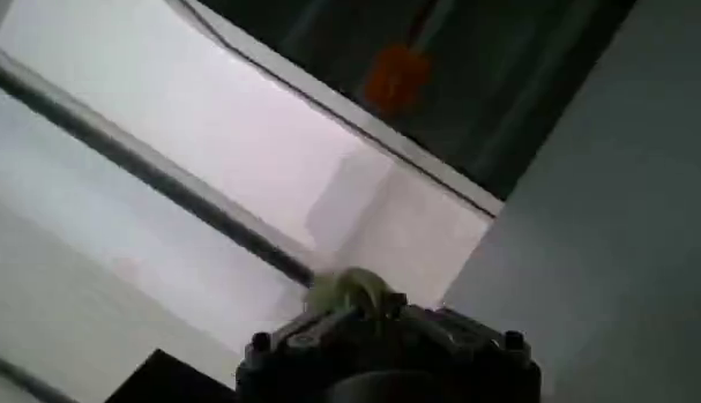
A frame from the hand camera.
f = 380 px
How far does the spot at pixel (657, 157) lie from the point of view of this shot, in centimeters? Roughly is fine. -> 35 centimeters
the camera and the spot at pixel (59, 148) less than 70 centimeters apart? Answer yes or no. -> No
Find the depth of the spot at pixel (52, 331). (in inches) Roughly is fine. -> 75 inches
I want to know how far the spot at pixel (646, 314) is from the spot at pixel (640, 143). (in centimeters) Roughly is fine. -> 20 centimeters
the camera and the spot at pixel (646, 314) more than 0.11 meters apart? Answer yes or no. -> Yes
